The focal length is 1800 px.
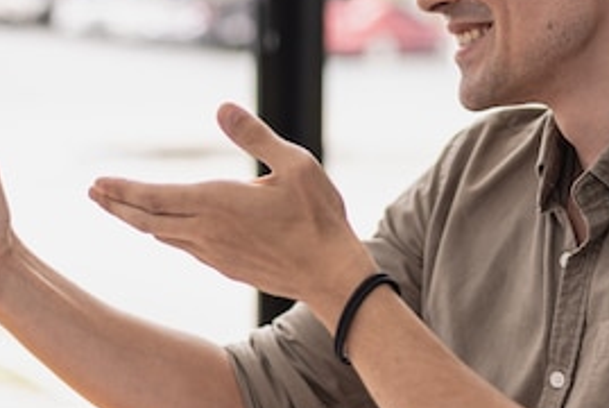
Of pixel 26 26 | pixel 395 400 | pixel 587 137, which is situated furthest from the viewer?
pixel 26 26

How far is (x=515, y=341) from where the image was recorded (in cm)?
166

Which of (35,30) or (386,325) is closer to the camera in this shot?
(386,325)

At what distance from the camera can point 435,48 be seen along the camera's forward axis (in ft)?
10.2

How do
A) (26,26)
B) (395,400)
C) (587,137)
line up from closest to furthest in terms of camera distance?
(395,400) → (587,137) → (26,26)

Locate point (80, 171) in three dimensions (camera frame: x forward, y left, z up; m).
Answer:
(2.92, 0.36, 0.05)

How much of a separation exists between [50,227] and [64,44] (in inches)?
11.6

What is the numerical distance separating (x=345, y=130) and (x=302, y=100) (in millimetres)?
124

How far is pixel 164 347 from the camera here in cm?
175

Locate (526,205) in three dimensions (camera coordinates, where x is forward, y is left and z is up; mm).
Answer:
(1708, -211, -1)

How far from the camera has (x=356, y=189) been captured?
3113mm

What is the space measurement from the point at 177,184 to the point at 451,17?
0.36 metres

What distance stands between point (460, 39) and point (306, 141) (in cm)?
134

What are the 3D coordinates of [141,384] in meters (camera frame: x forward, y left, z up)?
(1.72, 0.15, -0.17)

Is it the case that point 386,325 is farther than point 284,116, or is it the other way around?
point 284,116

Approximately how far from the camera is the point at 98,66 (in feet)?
9.56

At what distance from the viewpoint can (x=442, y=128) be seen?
10.4ft

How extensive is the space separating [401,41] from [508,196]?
1.38 m

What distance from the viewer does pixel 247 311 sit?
3047 millimetres

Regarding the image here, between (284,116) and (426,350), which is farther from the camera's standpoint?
(284,116)

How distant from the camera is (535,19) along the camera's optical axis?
1.59 meters

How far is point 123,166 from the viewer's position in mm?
2958

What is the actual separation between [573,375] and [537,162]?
0.25 m
